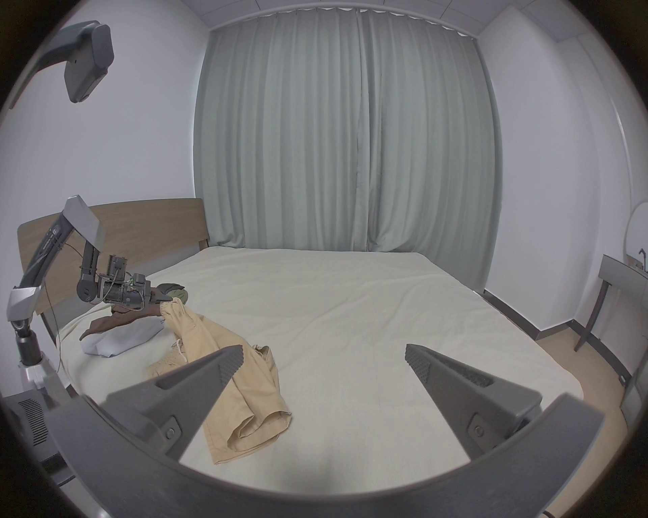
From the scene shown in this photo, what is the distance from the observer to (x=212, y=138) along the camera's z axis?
119.1cm

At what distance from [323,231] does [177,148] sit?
1.494 m

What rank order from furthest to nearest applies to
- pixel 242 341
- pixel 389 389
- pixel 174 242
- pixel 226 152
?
pixel 226 152 → pixel 174 242 → pixel 242 341 → pixel 389 389

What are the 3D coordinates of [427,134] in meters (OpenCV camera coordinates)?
(0.825, -0.990, 1.083)

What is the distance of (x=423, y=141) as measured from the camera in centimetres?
109.7

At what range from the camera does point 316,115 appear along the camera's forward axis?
1.139 meters

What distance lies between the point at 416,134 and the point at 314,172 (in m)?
0.881

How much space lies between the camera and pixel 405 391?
0.310 m

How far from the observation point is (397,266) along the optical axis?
3.587 feet

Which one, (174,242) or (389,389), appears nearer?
(389,389)

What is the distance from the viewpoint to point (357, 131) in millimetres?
1158

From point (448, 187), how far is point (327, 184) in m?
1.013

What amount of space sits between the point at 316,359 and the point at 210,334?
10.76 inches

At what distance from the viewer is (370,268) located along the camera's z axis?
1.061 meters

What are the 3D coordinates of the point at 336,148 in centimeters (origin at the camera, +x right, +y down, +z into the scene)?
(10.3, -86.0, 122.9)

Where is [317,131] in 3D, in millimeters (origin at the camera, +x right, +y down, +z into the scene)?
(-50, -998, 1188)

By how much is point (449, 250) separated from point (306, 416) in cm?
161.4

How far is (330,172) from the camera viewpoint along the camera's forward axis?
4.261 feet

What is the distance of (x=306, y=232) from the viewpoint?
4.841ft

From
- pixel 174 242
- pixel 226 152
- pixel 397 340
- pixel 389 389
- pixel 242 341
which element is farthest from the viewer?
pixel 226 152

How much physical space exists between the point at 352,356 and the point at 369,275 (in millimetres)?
591

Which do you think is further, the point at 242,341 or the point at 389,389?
the point at 242,341

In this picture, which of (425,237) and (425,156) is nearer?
(425,156)
